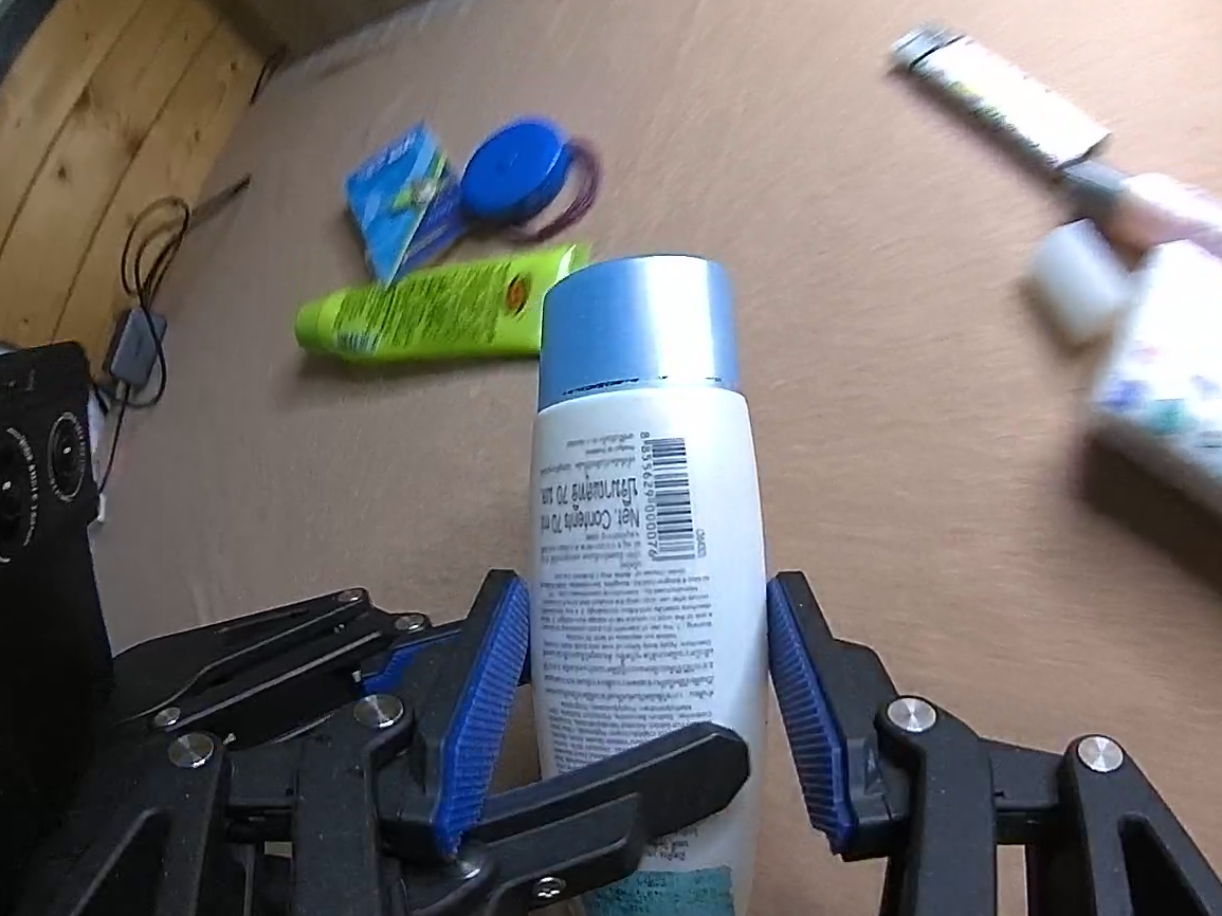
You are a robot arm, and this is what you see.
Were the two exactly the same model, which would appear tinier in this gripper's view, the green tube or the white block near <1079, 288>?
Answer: the green tube
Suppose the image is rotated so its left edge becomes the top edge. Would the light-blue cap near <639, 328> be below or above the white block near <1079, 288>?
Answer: above
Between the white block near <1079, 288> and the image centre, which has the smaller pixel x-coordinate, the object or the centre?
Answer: the centre
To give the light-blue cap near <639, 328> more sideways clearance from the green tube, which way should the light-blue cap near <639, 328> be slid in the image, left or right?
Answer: right
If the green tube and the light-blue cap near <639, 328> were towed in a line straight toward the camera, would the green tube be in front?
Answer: no
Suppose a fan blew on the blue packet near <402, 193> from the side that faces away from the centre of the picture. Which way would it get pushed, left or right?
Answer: right
